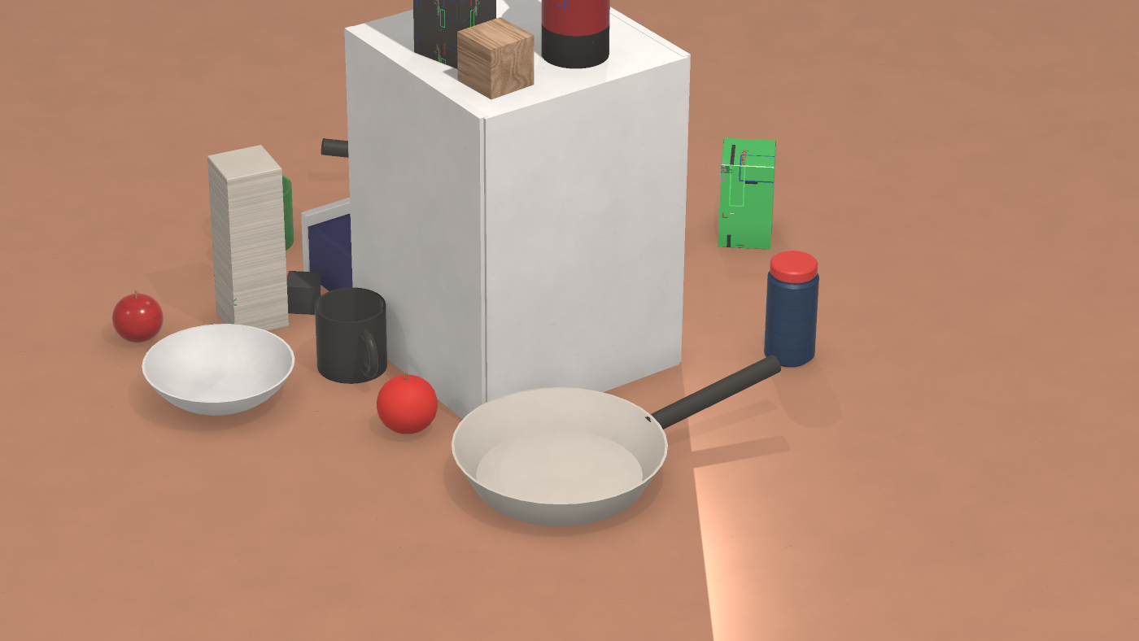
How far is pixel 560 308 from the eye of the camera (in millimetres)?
3506

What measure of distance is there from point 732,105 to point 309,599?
1.27m

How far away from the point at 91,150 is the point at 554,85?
0.96 meters

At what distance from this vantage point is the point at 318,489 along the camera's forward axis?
3.42 metres

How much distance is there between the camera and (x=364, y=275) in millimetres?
3653

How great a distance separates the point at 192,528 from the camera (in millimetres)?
3356

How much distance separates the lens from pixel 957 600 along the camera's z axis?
128.03 inches

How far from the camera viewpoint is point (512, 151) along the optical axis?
132.41 inches

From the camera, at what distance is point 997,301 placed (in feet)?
12.45

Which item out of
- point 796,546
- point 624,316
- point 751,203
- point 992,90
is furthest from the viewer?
point 992,90

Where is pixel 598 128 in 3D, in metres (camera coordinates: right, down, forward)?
(0.032, -0.213, 3.422)

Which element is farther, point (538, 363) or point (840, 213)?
point (840, 213)

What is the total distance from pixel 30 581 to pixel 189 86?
3.892 ft

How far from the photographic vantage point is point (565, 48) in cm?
341.8

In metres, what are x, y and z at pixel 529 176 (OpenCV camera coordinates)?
(-0.044, -0.158, 3.393)

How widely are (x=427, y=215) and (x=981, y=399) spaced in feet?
2.24

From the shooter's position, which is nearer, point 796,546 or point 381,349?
point 796,546
